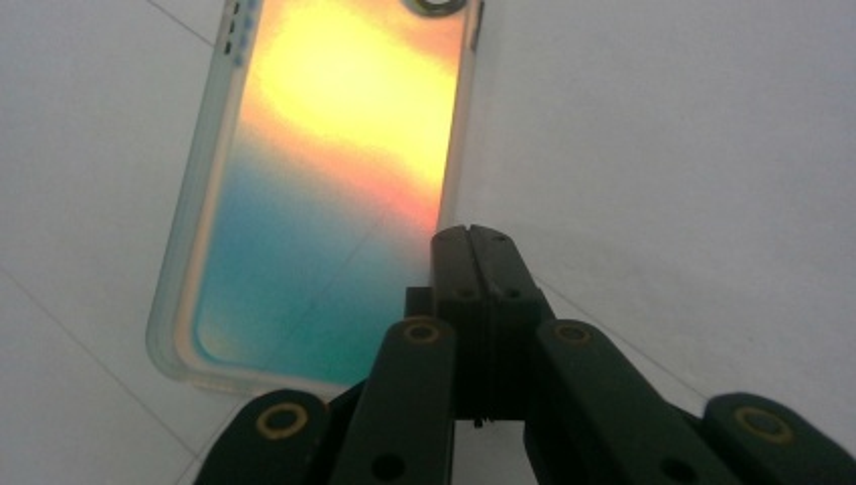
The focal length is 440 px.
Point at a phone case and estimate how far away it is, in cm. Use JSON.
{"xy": [319, 176], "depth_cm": 12.5}
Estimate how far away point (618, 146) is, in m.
0.117
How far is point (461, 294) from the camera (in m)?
0.078
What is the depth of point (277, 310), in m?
0.121
